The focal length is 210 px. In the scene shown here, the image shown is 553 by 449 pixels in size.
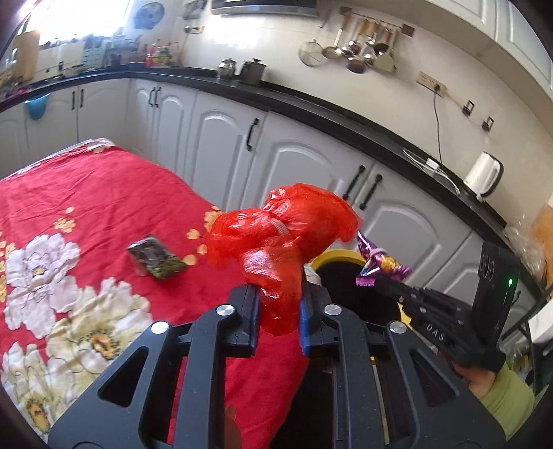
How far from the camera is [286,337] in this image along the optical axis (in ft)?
0.735

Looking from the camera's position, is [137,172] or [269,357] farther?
[137,172]

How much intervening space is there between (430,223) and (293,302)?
633mm

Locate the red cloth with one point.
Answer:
(86,193)

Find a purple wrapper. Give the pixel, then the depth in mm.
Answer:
(378, 264), 211 mm

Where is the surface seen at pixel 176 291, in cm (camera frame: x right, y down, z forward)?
(-11.9, 8.5, 22.4)

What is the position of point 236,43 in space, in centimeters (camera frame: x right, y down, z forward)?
(-28.4, -125.5, 110.4)

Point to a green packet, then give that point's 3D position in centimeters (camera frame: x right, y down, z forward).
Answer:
[157, 259], at (-14.4, 4.8, 22.7)

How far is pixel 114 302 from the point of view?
0.177 m

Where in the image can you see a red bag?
(282, 231)

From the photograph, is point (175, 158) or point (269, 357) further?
point (175, 158)

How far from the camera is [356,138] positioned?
1.775 feet

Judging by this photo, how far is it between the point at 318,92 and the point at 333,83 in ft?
0.344

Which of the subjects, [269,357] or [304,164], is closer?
[269,357]

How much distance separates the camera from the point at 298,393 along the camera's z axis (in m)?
0.236

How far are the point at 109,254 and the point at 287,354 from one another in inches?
10.17

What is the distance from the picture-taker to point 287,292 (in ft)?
0.295

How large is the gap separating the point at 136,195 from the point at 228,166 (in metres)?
0.563

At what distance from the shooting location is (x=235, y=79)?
3.453 ft

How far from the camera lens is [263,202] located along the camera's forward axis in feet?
2.727

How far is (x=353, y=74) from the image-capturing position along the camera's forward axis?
89.3 centimetres
